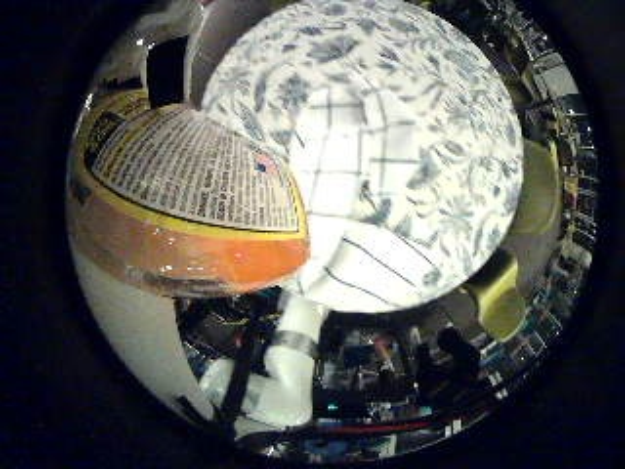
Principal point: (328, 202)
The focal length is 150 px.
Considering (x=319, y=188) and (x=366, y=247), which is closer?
(x=319, y=188)

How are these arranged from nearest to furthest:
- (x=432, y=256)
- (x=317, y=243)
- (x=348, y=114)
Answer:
(x=317, y=243), (x=348, y=114), (x=432, y=256)

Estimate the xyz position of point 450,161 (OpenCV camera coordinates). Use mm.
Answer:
(235, -69, 239)

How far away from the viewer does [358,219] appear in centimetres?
25.9

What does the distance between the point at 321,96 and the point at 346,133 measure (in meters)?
0.080

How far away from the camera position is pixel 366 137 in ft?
0.615

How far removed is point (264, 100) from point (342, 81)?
0.160 meters

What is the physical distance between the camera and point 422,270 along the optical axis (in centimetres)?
22.8

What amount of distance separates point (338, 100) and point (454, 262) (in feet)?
1.339

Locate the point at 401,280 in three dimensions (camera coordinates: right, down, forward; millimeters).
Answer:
(125, 153, 228)

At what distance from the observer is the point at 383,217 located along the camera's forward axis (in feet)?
0.843

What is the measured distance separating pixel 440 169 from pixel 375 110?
0.178 meters

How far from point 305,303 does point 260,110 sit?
1.468ft

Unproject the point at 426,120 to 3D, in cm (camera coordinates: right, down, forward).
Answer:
(18.4, -14.7, 23.5)

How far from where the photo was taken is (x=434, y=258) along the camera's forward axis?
0.745 ft

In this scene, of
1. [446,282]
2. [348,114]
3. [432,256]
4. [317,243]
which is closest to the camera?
[317,243]

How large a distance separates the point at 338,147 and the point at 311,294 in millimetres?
207

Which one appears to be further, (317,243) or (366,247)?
(366,247)

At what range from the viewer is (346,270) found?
7.66 inches

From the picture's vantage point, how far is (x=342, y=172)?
0.609 feet

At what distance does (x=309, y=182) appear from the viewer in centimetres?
19.6

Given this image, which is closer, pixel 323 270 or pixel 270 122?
pixel 323 270

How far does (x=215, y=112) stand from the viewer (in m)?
0.256
